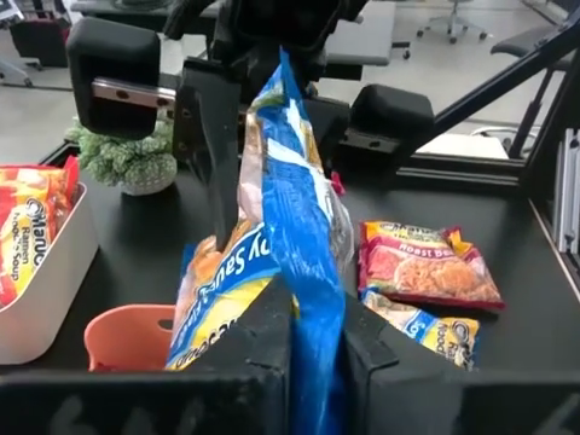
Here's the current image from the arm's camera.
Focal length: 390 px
Input: Out of the spot at x=498, y=61 and the spot at x=239, y=360, which one is the farther away? Reply in plain English.
Output: That's the spot at x=498, y=61.
Input: what is distance of the spot at x=125, y=228 to the camera
Reply in plain English.
Output: Somewhere near 49.8cm.
Input: What's the distance from my viewpoint to the spot at x=122, y=247? Reply in plain English.
Output: It's roughly 47.1cm from the lens.
Input: What's the range from the camera to the spot at x=32, y=30? Reply in plain English.
Output: About 328.3cm.
